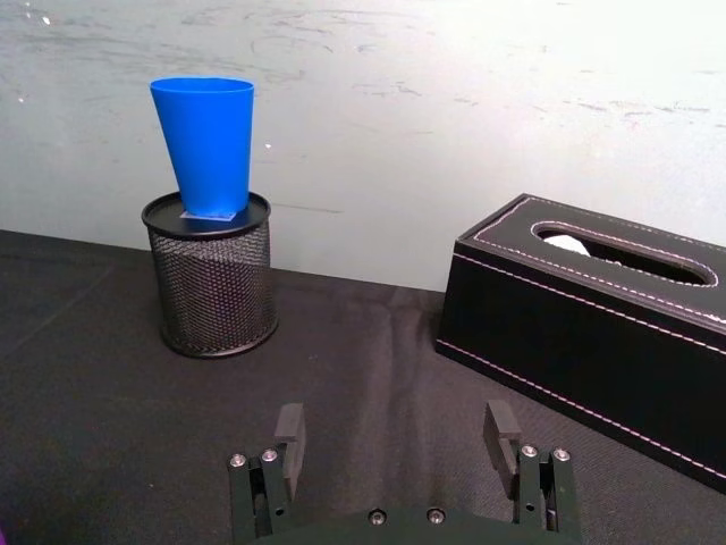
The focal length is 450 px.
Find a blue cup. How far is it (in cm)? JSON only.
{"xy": [205, 112], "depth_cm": 26.1}
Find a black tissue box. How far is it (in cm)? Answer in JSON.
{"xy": [610, 334], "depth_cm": 25.1}
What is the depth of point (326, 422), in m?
0.275
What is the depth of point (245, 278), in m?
0.300
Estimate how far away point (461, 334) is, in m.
0.318
